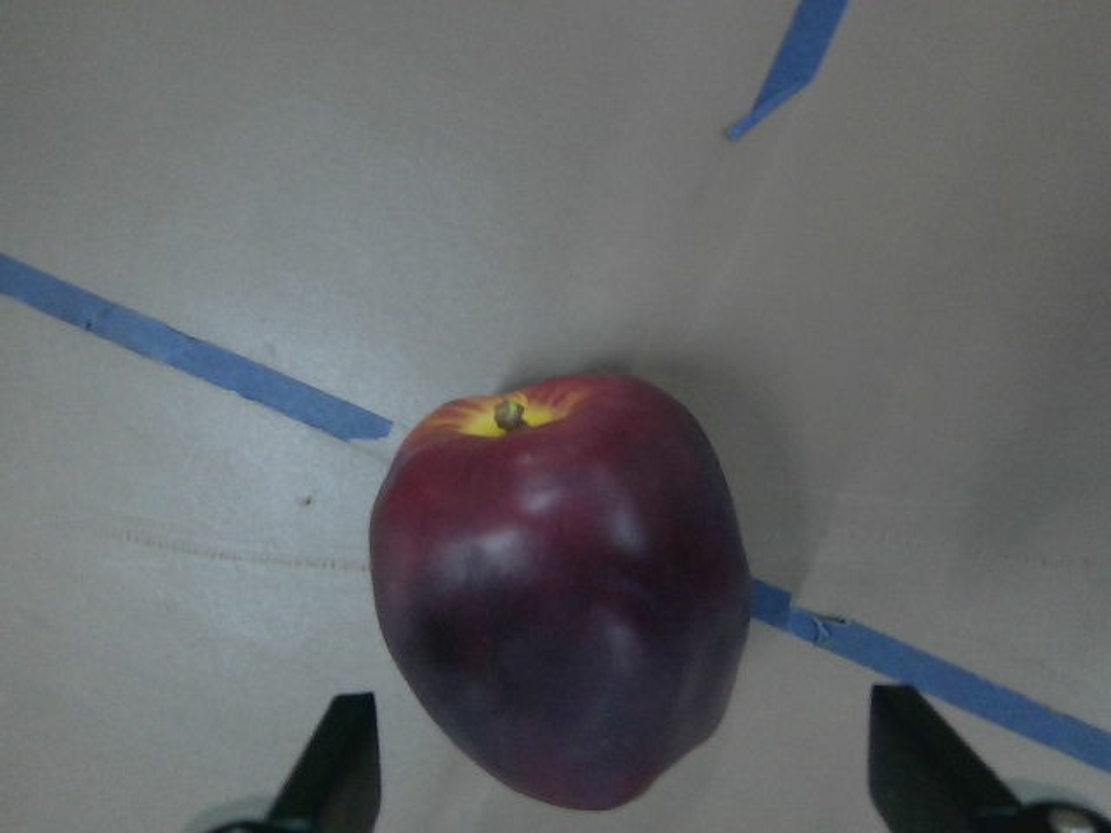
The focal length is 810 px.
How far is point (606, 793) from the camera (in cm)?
15.1
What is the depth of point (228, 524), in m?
0.21
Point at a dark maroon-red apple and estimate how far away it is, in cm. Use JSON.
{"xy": [566, 583], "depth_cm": 14.1}
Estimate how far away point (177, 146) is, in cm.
19.8
